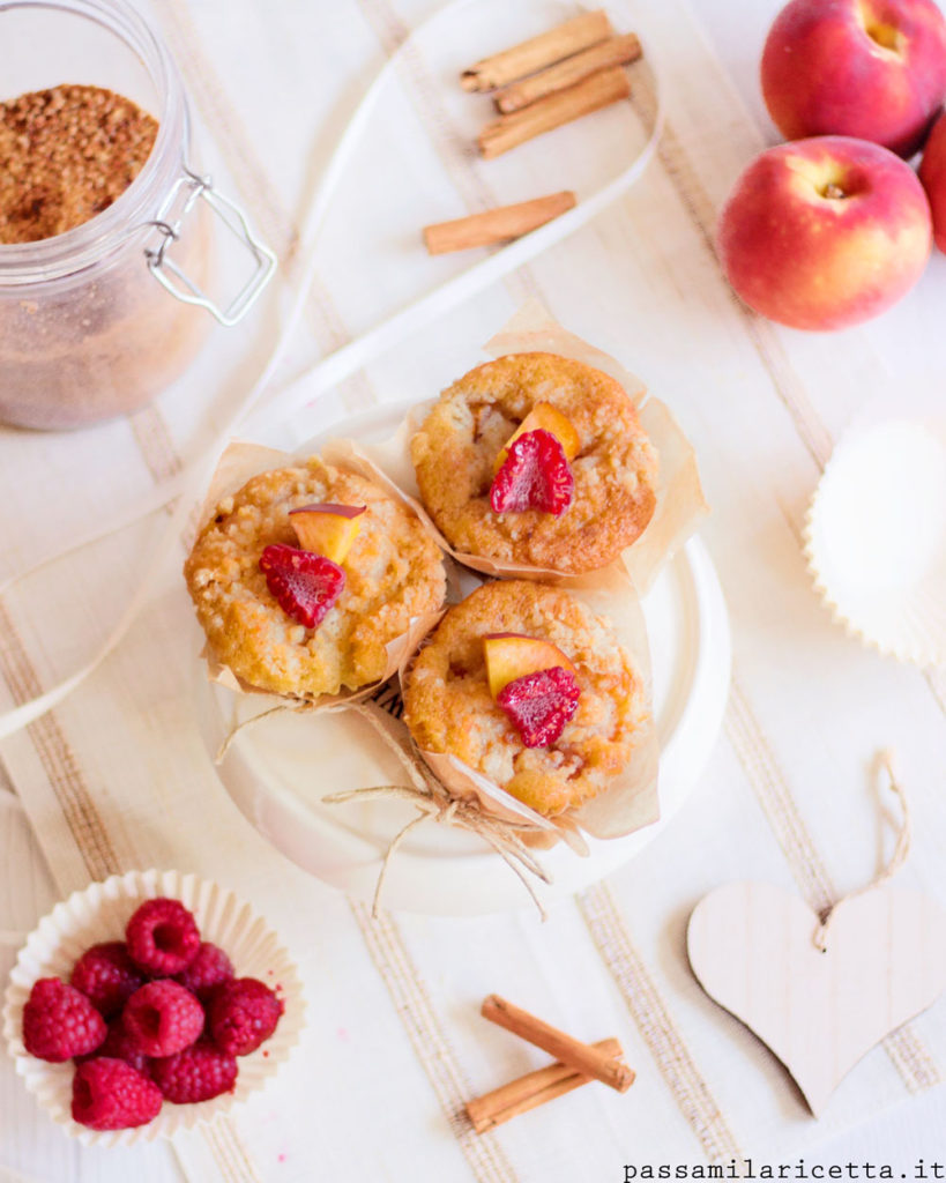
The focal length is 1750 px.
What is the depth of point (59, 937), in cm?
58.1
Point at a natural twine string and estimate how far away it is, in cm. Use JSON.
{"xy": [422, 801], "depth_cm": 50.2}
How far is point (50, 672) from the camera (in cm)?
62.5
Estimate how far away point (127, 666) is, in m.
0.625
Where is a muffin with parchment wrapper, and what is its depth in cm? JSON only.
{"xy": [310, 580], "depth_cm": 49.3}
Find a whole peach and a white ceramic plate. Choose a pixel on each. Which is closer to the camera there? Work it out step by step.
Whole peach: at (825, 233), depth ≈ 60.4 cm
White ceramic plate: at (432, 849), depth ≈ 53.2 cm
Comparison: 53.2 < 60.4
Answer: white ceramic plate
